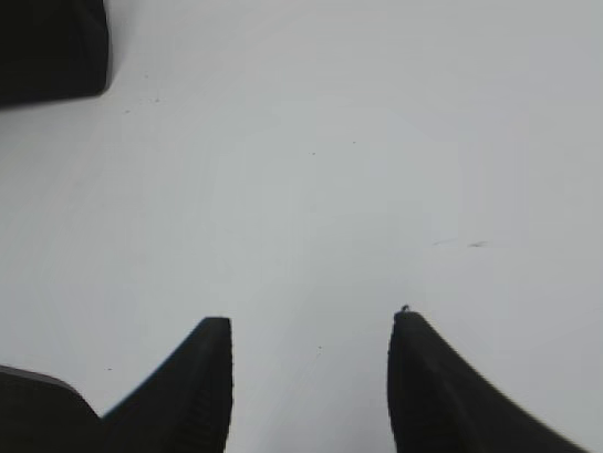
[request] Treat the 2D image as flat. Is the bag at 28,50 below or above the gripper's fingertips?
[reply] above
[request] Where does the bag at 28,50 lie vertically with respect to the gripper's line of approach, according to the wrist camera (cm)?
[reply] up by 3.8 centimeters
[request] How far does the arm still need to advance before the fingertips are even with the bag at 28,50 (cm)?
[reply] about 32.7 centimeters
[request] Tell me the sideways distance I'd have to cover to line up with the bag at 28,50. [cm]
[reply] left by 20.1 centimeters
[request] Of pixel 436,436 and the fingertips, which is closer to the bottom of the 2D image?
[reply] pixel 436,436
